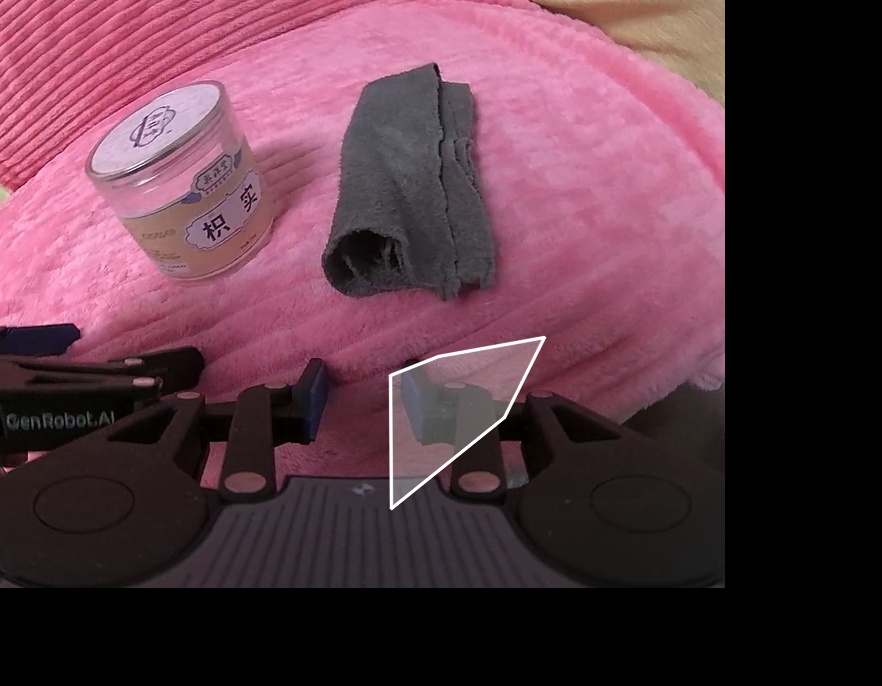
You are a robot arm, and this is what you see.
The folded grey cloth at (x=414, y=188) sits 0.186 metres from the camera.
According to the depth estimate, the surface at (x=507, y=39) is 0.339 metres from the camera.
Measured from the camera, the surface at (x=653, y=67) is 0.235 metres away.
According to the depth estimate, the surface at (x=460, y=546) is 0.044 metres from the camera.
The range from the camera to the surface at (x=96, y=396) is 0.096 metres.
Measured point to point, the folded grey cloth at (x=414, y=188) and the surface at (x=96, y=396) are 0.159 metres apart.
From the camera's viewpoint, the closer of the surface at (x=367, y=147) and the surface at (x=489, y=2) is the surface at (x=367, y=147).
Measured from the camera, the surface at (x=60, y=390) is 0.087 metres away.
